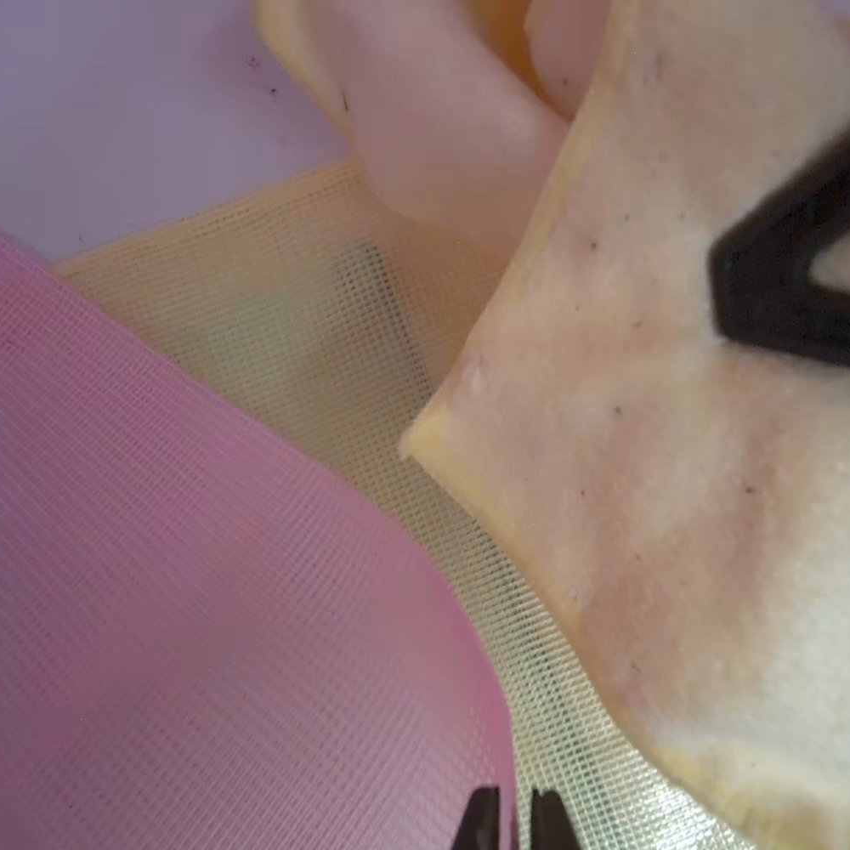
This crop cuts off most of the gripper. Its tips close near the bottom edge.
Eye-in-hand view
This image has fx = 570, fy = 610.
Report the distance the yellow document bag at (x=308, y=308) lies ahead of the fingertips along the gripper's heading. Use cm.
18 centimetres.
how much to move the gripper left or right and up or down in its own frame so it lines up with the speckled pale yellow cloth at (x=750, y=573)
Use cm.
Right by 4 centimetres, up by 3 centimetres.
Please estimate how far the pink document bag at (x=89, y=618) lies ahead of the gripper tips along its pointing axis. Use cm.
12 centimetres.
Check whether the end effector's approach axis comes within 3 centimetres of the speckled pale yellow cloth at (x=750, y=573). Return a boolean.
False
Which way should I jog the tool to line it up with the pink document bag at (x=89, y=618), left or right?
Left.
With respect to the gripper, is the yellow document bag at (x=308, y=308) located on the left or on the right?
Left.
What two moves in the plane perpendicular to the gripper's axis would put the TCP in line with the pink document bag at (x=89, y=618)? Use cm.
Left by 16 centimetres, down by 5 centimetres.
